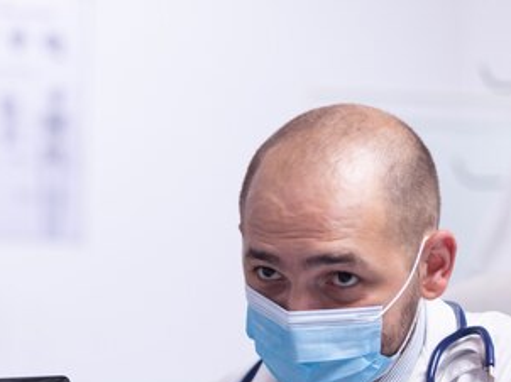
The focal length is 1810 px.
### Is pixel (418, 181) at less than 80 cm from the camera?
No

